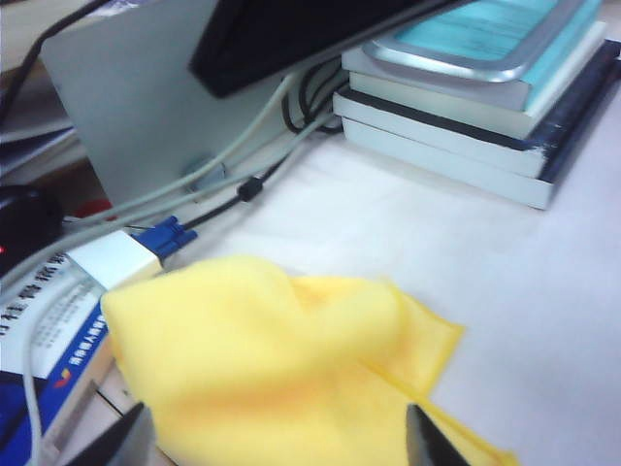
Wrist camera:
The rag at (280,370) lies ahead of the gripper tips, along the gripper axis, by 10.6 centimetres.
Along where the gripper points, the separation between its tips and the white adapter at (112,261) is 19.4 centimetres.
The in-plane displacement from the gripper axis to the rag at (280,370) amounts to 1.2 centimetres to the left and 9.9 centimetres down.
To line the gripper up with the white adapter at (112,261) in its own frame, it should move 13.6 centimetres to the left and 8.6 centimetres down.
